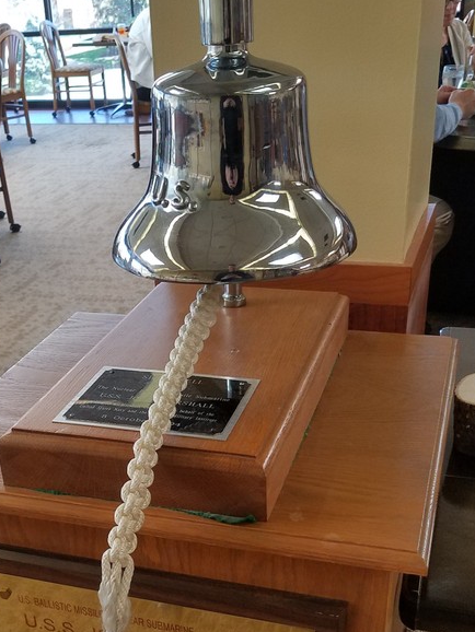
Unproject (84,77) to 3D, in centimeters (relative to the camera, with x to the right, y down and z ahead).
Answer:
(-142, -221, 712)

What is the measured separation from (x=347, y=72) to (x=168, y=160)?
58 cm

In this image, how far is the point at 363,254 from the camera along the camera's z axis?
1172 millimetres

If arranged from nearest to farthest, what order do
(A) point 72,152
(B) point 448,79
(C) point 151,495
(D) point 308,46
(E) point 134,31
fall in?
(C) point 151,495 < (D) point 308,46 < (B) point 448,79 < (E) point 134,31 < (A) point 72,152

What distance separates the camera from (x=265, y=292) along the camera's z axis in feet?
3.05

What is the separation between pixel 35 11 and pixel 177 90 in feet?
23.5

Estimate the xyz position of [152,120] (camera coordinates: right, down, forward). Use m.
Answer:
(-0.07, -0.15, 0.60)

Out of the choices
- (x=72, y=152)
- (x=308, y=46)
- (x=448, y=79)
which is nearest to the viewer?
(x=308, y=46)

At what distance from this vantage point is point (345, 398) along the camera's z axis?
83 centimetres

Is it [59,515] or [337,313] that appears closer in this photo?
[59,515]

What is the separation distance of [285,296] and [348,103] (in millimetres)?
337

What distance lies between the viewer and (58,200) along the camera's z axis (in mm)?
4268

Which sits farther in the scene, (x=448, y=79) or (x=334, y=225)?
(x=448, y=79)

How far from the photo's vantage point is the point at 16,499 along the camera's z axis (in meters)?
0.68

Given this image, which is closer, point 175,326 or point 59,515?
point 59,515

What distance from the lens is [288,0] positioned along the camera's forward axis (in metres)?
1.05

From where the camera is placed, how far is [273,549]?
2.02ft

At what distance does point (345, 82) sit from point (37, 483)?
697 millimetres

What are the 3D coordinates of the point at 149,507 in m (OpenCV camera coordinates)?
(-0.08, 0.17, 0.66)

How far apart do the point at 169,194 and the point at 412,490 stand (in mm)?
342

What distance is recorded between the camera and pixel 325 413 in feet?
2.63

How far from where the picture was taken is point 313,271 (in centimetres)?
54

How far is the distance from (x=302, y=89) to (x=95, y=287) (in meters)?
2.54
